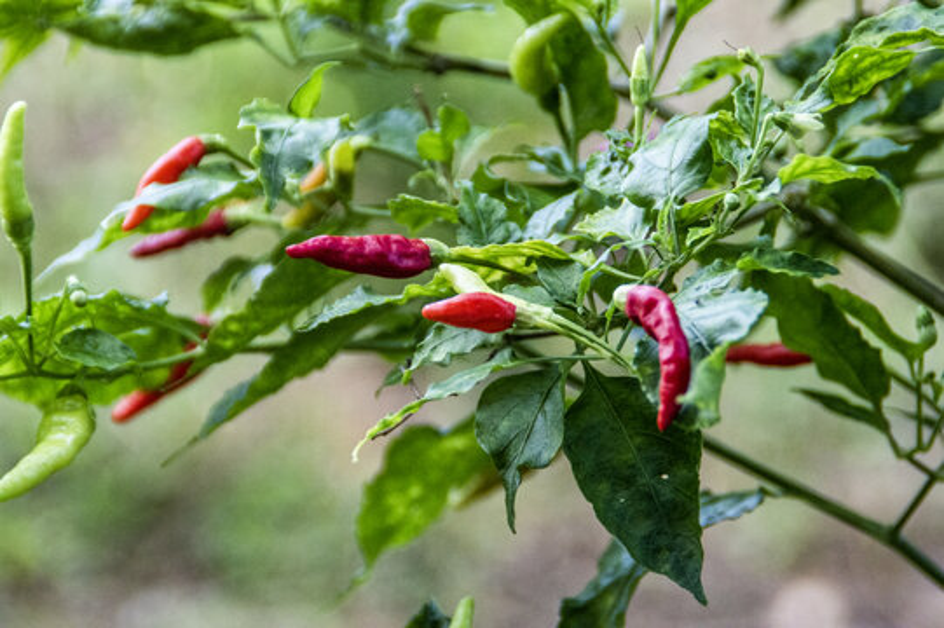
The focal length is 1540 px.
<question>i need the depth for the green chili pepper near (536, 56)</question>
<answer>about 44.2 cm</answer>
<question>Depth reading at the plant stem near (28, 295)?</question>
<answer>about 39.2 cm</answer>
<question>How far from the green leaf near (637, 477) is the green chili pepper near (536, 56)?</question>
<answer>about 14.6 cm</answer>
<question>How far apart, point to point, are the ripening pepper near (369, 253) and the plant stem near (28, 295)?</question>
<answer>about 9.1 cm</answer>
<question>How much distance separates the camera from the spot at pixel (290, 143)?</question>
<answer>about 40.1 cm</answer>
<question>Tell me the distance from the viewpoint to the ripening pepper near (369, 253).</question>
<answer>about 37.2 cm</answer>
